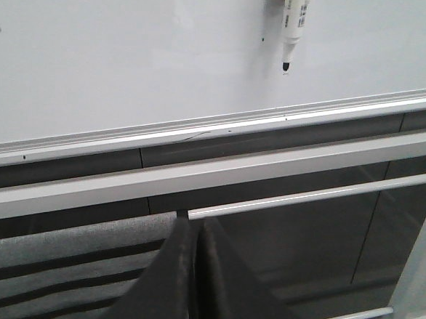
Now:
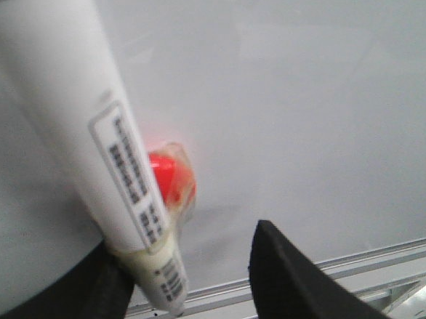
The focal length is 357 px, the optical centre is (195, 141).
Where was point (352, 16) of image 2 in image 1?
out of view
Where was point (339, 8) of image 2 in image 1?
out of view
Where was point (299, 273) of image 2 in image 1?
on the gripper
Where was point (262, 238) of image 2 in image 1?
on the gripper
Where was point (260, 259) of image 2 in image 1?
on the gripper
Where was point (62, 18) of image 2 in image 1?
out of view
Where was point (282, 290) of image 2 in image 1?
on the gripper
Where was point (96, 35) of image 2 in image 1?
out of view
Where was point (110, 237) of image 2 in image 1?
on the gripper
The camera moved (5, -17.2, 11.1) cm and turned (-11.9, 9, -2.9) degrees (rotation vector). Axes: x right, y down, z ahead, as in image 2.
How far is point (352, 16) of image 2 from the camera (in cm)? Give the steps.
In image 1: out of view, so can't triangulate
Depth ~ 10.1 cm
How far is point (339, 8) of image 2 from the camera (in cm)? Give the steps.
In image 1: out of view, so can't triangulate
Depth ~ 9.8 cm
